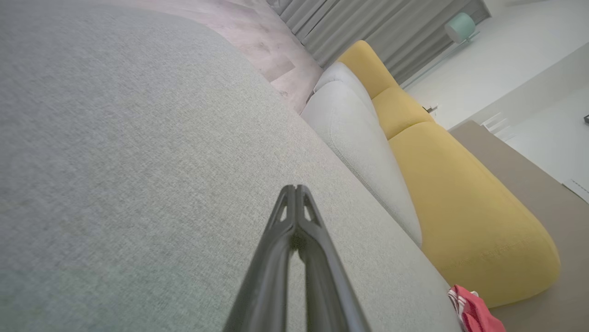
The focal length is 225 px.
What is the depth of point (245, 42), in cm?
154.6
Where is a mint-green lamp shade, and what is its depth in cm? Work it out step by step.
Position in the image: (462, 28)
Edges: (451, 18), (470, 37)
Size in pixels = √((470 − 451)² + (37 − 18)²) = 27 px
Actual size ≈ 30.5 cm
Depth = focal length × actual size ÷ size in pixels = 225 × 30.5 ÷ 27 = 254.2 cm
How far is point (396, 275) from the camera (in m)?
0.33
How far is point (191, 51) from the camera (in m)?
0.28
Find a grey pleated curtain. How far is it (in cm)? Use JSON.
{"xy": [368, 31], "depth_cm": 304.7}
